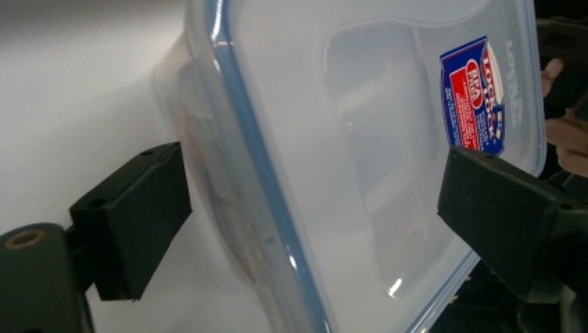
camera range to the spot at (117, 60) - 10.6 centimeters
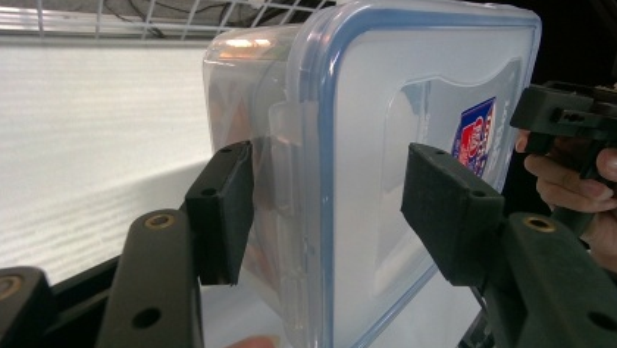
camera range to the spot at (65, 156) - 31.1 centimeters
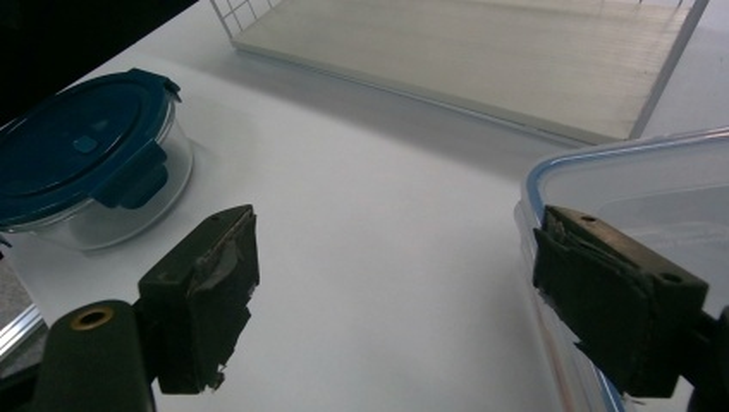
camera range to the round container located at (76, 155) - 24.2 centimeters
